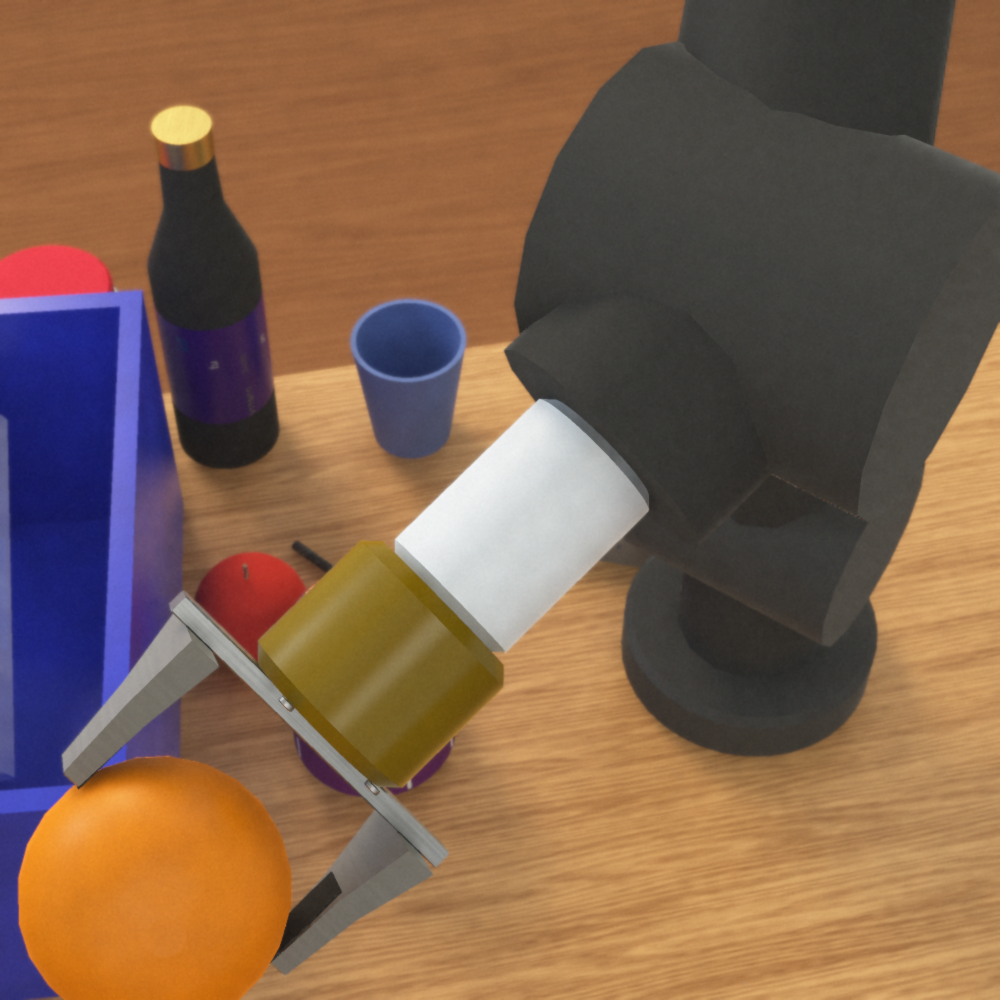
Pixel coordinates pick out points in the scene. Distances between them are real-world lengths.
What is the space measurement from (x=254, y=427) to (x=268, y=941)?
23.85 inches

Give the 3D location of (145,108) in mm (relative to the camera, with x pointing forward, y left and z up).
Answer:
(2632, 499, 551)

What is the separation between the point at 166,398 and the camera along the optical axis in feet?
3.718

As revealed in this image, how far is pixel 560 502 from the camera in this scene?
0.509 meters

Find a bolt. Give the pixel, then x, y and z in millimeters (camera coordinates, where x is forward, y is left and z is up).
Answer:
(312,556), at (1048, 105, -32)

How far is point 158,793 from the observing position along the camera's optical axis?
0.494m

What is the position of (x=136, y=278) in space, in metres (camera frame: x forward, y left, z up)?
(2.413, 0.469, 0.286)

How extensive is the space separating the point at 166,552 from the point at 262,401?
0.133 m

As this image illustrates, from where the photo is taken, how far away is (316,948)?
0.524m

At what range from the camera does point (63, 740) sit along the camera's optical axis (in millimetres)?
975

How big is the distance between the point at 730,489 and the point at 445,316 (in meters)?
0.579

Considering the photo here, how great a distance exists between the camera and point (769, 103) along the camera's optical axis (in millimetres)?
510

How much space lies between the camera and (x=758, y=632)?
36.72 inches

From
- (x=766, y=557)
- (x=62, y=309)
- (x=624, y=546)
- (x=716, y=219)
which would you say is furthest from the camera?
(x=624, y=546)

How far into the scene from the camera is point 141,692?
1.631 feet

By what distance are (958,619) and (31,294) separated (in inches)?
21.02

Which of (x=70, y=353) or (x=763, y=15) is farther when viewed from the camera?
(x=70, y=353)
